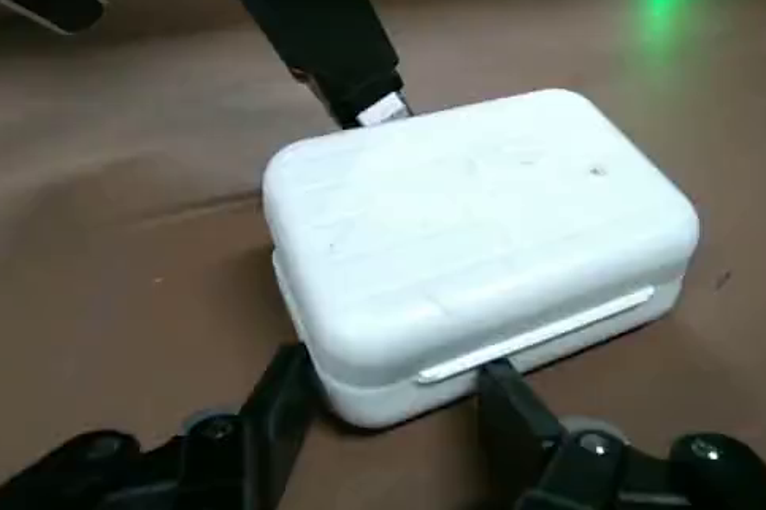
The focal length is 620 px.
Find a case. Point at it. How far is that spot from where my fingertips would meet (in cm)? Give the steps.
Where the fingertips would meet: at (401, 376), depth ≈ 15.6 cm
Case: at (454, 239), depth ≈ 14.6 cm
Forward = object depth - fingertip depth = 14.6 - 15.6 = -1.0 cm
Right of the fingertips ≈ 1.3 cm
Down from the fingertips ≈ -3.6 cm
Total distance = √(forward² + right² + down²) = √((-1.0)² + 1.3² + (-3.6)²) = 4.0 cm
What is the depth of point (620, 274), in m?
0.149
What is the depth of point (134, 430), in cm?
15.3
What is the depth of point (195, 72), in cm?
37.1
